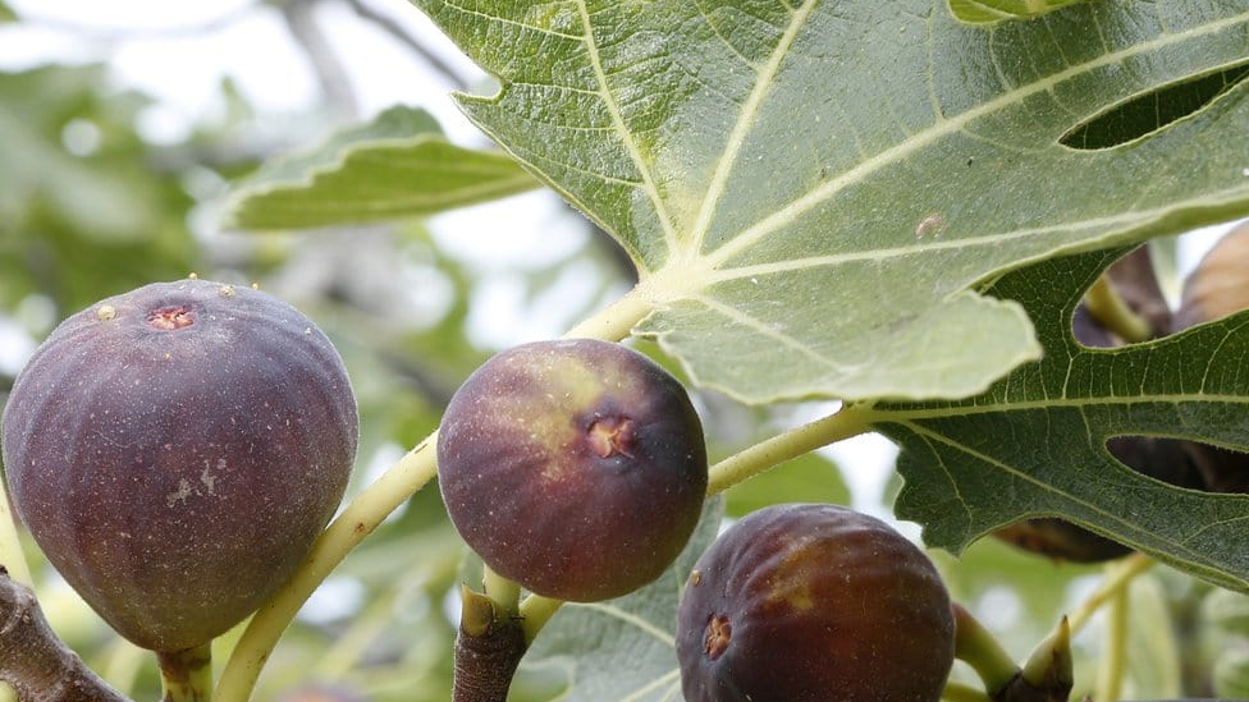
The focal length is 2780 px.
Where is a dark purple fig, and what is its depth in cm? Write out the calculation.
Position in the image: (181, 452)
Endpoints: (100, 615), (260, 293)
Apparent span = √((260 − 100)² + (615 − 293)²) = 360 px
Physical span ≈ 4.7 cm
Depth = focal length × physical span / apparent span = 2780 × 4.7 / 360 = 36.3 cm
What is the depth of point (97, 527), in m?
0.36
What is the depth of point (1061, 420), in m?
0.37
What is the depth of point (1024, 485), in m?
0.38
